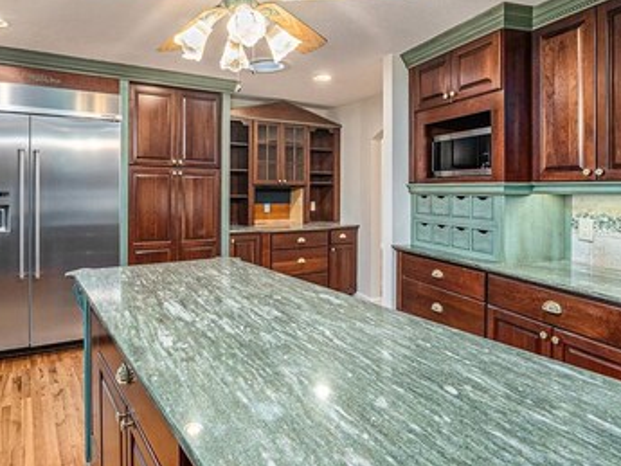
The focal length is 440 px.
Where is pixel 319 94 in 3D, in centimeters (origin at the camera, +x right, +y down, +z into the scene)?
(5, -146, 460)

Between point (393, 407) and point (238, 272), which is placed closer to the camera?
point (393, 407)

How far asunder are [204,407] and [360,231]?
4.47 meters

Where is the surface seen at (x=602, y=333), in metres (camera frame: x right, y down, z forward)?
(1.14, 0.39, 2.12)

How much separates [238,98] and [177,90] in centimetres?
117

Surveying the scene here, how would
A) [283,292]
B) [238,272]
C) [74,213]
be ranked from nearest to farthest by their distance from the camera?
[283,292] → [238,272] → [74,213]

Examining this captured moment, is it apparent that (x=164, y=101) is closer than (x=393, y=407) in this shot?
No

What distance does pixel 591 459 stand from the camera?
810 mm

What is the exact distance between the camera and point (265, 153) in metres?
4.74

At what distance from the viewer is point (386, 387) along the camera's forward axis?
101 cm

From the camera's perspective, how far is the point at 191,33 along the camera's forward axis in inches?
65.6

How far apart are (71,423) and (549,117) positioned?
10.2 feet

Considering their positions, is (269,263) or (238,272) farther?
(269,263)

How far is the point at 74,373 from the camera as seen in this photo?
297 centimetres

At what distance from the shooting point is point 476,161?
2.85 meters

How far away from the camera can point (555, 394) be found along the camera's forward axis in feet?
3.44

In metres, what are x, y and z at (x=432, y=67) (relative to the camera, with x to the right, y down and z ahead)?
(0.77, -1.11, 3.04)

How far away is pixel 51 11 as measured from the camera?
7.14 ft

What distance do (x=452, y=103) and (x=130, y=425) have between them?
2.58 metres

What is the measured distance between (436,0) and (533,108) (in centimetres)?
82

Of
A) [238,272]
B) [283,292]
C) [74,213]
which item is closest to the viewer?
[283,292]

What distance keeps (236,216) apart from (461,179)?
2622 mm

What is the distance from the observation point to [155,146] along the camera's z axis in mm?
3524
